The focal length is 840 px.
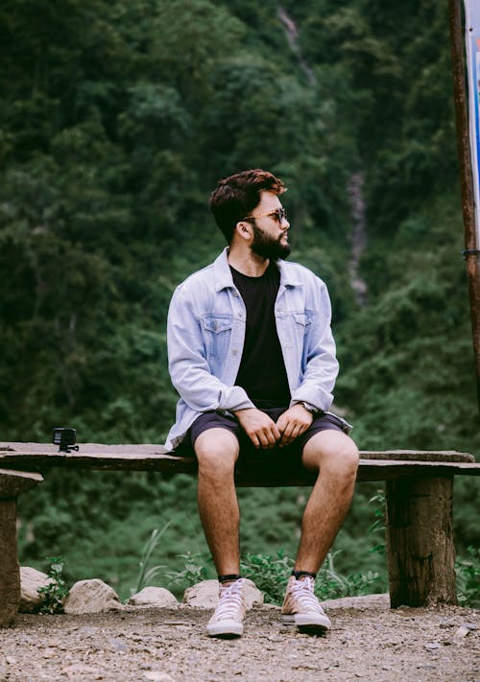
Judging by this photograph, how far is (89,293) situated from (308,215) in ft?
20.8

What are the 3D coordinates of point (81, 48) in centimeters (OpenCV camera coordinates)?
(-348, -641, 1833)

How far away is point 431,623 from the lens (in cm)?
299

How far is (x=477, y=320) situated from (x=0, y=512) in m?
1.94

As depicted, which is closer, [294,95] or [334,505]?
[334,505]

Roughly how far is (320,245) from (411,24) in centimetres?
710

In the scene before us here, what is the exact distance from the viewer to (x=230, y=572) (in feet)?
8.88

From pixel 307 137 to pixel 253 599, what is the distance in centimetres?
1675

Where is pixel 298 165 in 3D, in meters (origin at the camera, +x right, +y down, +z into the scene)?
(1.29, -3.89, 18.52)

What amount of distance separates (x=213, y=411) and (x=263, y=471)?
29cm

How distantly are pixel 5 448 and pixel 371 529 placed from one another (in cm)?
178

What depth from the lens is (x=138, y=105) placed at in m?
17.6

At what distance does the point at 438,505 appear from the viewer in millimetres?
3316

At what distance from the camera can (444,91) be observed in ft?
64.1

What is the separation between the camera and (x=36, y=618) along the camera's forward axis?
10.6ft

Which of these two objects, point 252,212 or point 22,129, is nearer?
point 252,212

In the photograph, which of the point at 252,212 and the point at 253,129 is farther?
the point at 253,129

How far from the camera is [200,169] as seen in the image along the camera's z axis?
18.8 metres

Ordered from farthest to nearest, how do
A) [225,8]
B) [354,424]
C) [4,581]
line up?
1. [225,8]
2. [354,424]
3. [4,581]

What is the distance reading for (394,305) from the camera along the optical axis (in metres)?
16.5

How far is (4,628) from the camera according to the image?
285 cm

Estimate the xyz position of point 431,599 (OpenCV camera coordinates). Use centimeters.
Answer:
(75, 101, 326)

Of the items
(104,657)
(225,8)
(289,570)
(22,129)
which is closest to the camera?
(104,657)
